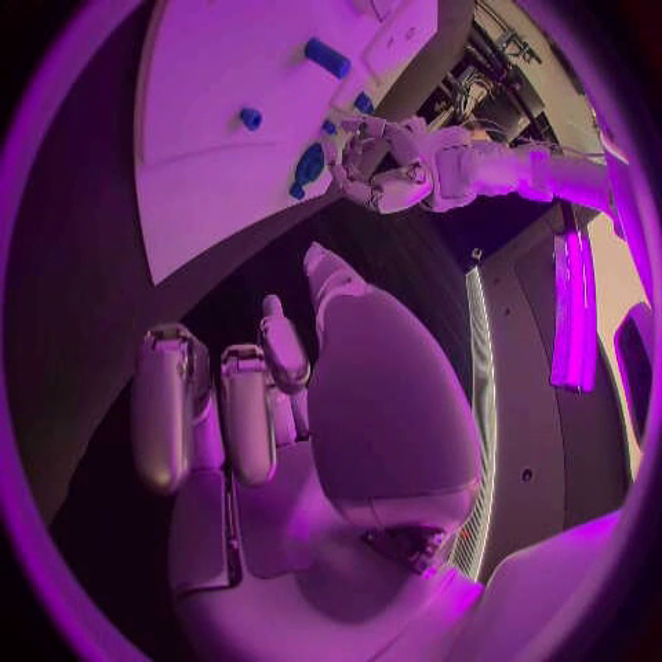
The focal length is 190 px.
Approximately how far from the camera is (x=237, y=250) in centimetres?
28.3

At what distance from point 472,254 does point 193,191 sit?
10.174ft

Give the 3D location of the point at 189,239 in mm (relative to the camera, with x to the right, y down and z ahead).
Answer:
(-141, -76, 155)

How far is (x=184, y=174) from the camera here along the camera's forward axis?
99mm

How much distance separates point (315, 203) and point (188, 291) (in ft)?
1.134

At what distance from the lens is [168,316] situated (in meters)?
0.210

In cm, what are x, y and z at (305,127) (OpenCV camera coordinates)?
(-2.5, -20.1, 17.7)

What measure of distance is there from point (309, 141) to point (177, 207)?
7.39 inches

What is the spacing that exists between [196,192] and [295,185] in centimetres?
17.7

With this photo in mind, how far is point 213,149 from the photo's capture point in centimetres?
10.6

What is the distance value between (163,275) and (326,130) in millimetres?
253

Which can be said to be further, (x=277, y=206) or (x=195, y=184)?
(x=277, y=206)

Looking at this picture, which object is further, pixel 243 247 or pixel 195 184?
pixel 243 247

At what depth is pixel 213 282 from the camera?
27.4 centimetres

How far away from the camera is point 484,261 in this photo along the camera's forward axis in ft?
6.932

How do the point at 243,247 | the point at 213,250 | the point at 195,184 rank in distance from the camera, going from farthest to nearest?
the point at 243,247 → the point at 213,250 → the point at 195,184

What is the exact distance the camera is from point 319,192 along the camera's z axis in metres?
0.383

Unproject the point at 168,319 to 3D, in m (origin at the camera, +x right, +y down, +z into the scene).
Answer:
(-0.226, -0.013, 0.213)

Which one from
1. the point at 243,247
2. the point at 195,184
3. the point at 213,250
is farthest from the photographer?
the point at 243,247

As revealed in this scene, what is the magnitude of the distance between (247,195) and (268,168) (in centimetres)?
3.6

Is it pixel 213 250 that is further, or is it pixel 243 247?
pixel 243 247

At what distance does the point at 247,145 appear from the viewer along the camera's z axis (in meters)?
0.133

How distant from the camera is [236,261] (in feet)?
0.989
